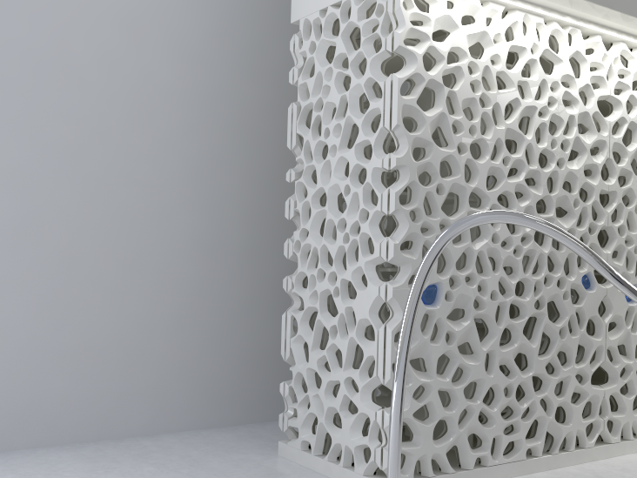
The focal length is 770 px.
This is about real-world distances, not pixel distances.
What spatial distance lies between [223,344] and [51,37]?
2699 mm

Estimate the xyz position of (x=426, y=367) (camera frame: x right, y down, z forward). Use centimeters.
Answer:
(66, 79, 471)

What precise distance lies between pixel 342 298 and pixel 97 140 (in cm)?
232

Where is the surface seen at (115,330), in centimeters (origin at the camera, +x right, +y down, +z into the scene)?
(-154, 70, 592)

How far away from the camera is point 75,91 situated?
18.9 feet

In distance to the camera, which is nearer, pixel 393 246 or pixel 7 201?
pixel 393 246

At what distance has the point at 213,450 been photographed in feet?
18.5

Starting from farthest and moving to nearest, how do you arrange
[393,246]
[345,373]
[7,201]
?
[7,201], [345,373], [393,246]

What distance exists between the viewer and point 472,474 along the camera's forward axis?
486cm

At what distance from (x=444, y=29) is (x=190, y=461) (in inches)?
131

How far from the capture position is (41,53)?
5644mm

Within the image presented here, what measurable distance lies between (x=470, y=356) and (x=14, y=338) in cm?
318

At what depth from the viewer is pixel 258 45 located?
6623mm

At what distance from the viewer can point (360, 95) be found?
4935 millimetres

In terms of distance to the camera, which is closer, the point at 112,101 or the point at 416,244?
the point at 416,244

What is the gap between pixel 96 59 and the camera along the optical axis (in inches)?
231

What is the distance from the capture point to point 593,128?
556 centimetres

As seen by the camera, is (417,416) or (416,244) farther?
(417,416)

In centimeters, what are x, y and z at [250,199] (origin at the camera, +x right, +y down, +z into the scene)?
(-58, -33, 657)

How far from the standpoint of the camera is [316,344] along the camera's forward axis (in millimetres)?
5214

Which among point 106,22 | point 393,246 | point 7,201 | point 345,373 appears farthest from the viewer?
point 106,22

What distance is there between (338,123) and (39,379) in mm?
2831

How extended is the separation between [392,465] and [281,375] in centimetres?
335
